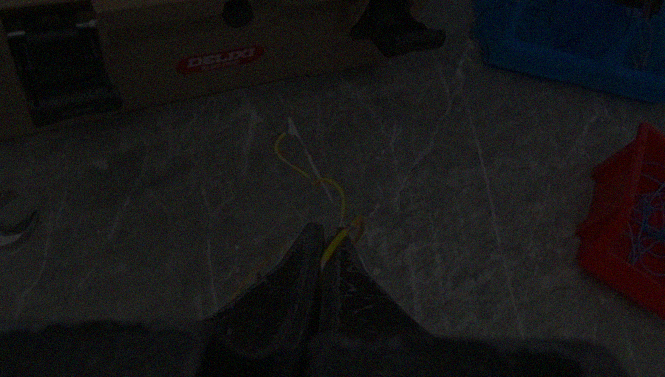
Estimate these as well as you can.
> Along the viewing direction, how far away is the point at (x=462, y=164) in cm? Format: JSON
{"value_cm": 56.5}
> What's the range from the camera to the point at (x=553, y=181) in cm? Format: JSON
{"value_cm": 59.1}
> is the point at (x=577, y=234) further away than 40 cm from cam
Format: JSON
{"value": true}
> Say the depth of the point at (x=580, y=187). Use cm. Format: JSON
{"value_cm": 59.9}
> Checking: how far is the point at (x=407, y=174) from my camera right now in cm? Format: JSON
{"value_cm": 53.8}
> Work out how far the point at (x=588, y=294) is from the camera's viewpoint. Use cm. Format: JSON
{"value_cm": 53.5}
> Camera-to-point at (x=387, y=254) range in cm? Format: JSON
{"value_cm": 49.1}
